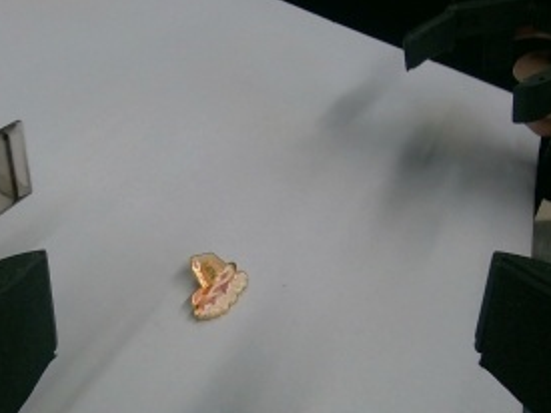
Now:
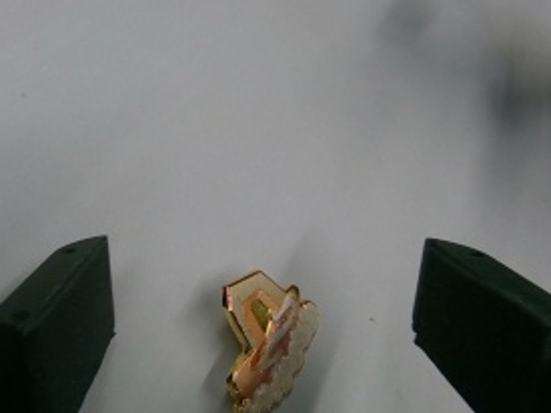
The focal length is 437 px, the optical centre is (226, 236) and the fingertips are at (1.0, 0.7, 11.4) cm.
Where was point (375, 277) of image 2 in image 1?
[290, 264]
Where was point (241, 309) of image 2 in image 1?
[199, 268]
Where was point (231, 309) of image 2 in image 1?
[194, 268]
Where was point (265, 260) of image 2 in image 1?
[216, 248]
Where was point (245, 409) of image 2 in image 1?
[198, 313]
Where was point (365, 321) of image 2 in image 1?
[280, 286]
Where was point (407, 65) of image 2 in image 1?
[340, 140]
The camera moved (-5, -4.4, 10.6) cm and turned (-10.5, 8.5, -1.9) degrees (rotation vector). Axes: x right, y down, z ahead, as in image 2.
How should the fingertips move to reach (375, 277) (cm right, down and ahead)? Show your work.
Same point in image 1: (290, 264)
Lens distortion: small
With the camera's turn undone = (290, 264) rotated by (10.5, -8.5, 1.9) degrees = (225, 185)
Disparity in x = 225 - 375 = -150 px
Pixels from centre = 225 - 226 = -1 px
Depth = (focal length * move right - pixels from centre * move ahead) / disparity = (437 * (-5) - (-1) * 10.6) / (-150) = (-2185 - (-10.6)) / (-150) = -2174.4 / (-150) = 14.5 cm
Right of the camera = (x - centre x) * depth / focal length = (375 - 226) * 14.5 / 437 = 4.9 cm
Down from the camera = (y - centre y) * depth / focal length = (277 - 236) * 14.5 / 437 = 1.4 cm
Offset = (right, down, depth) - fingertips = (4.9, 1.4, 14.5) - (1.0, 0.7, 11.4) = (3.9, 0.7, 3.1) cm
Between the fingers? no
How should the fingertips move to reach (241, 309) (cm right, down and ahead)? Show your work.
Same point in image 1: (199, 268)
Lens distortion: small
With the camera's turn undone = (199, 268) rotated by (10.5, -8.5, 1.9) degrees = (133, 185)
Disparity in y = 185 - 309 = -124 px
Pixels from centre = 185 - 236 = -51 px
Depth = (focal length * move down - pixels from centre * move ahead) / disparity = (437 * (-4.4) - (-51) * 10.6) / (-124) = (-1922.8 - (-540.6)) / (-124) = -1382.2 / (-124) = 11.1 cm
Right of the camera = (x - centre x) * depth / focal length = (241 - 226) * 11.1 / 437 = 0.4 cm
Down from the camera = (y - centre y) * depth / focal length = (309 - 236) * 11.1 / 437 = 1.9 cm
Offset = (right, down, depth) - fingertips = (0.4, 1.9, 11.1) - (1.0, 0.7, 11.4) = (-0.6, 1.2, -0.3) cm
Between the fingers? yes
